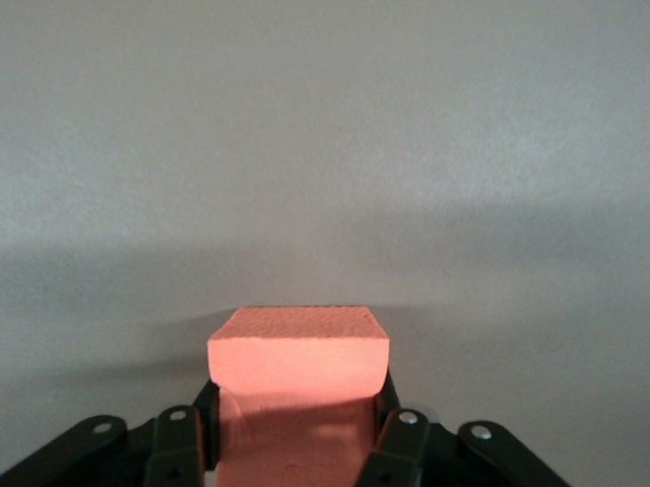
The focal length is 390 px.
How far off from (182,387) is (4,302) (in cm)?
8.8

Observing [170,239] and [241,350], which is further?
[170,239]

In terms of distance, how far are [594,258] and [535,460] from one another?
13.1 centimetres

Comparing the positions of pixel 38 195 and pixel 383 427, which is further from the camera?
pixel 38 195

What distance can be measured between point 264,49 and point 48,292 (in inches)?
5.78

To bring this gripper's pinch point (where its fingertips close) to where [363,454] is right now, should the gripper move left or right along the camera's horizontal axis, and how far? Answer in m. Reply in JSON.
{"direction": "right", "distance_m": 0.022}

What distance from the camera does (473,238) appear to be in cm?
18.6

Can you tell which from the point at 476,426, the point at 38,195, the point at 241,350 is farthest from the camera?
the point at 38,195

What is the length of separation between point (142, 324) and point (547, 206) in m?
0.198

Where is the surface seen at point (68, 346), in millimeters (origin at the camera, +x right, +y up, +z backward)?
(-119, -45, -179)

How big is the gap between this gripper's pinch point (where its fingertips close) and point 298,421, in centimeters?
3.4

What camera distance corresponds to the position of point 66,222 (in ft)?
0.573

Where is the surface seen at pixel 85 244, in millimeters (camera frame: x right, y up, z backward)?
(-109, 2, -176)

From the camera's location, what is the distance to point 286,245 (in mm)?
181

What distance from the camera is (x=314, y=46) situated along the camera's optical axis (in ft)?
0.577

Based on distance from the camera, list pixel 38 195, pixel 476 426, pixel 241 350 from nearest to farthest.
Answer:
1. pixel 476 426
2. pixel 241 350
3. pixel 38 195

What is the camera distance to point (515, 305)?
0.621ft

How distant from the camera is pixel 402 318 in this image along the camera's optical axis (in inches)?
7.34

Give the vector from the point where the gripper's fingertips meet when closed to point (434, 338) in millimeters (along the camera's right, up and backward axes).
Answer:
(61, 19, -23)

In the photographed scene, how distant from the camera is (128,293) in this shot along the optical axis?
0.179 metres

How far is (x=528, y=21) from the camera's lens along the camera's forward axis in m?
0.181

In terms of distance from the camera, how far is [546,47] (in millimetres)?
182

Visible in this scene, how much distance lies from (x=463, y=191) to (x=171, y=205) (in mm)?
135

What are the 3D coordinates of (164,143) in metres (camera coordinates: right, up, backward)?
(-0.073, 0.047, -0.175)

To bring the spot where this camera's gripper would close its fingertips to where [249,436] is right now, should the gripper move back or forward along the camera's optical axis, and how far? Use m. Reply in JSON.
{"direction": "back", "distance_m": 0.034}

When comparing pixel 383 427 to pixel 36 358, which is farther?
pixel 36 358
